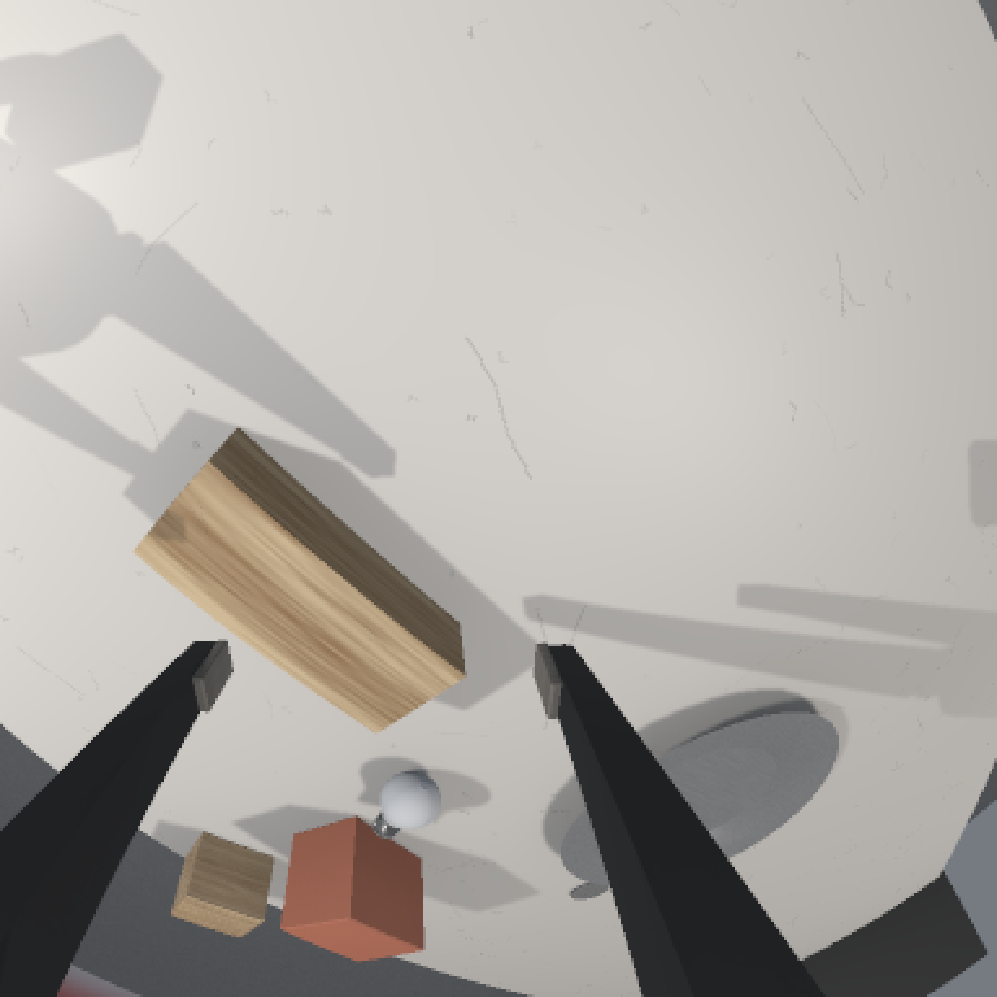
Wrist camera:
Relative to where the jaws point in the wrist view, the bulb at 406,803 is 0.107 meters down.
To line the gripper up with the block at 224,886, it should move 0.096 meters left and 0.189 meters down.
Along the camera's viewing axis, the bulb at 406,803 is 0.196 meters out.
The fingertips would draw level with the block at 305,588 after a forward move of 0.039 meters.
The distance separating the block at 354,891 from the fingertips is 0.166 meters.
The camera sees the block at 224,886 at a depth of 0.221 meters.
